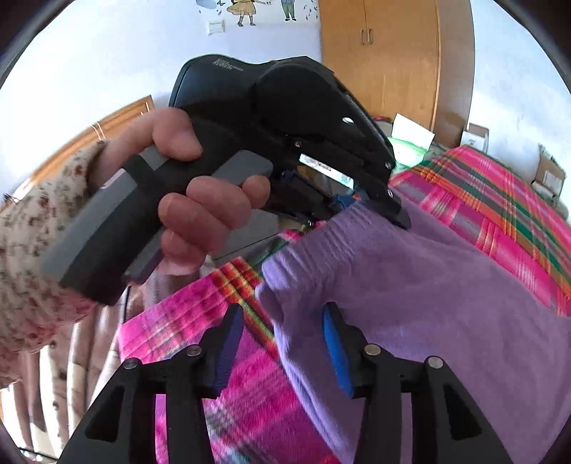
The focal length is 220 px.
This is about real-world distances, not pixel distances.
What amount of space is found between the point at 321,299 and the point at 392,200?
83mm

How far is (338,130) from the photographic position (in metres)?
0.096

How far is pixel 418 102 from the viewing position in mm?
676

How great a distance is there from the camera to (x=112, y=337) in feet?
1.148

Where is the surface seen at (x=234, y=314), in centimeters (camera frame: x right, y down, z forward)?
(-2.4, 3.2, 10.2)

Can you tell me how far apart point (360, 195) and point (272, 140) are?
2.81 inches

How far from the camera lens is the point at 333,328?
90 mm

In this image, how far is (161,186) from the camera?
0.235 ft

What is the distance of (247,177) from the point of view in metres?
0.094

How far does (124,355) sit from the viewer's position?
11.8 cm

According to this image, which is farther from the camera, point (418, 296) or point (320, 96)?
point (418, 296)

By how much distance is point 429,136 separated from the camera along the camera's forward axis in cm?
41.1

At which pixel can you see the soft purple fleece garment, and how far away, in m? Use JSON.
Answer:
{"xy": [428, 303], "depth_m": 0.112}

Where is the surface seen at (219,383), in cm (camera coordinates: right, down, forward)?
(-2.2, 4.6, 6.4)

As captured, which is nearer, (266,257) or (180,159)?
(180,159)

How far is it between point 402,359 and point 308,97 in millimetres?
114

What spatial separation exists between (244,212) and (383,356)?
7.9 centimetres

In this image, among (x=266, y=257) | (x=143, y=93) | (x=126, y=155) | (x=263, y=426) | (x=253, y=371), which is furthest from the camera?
(x=143, y=93)
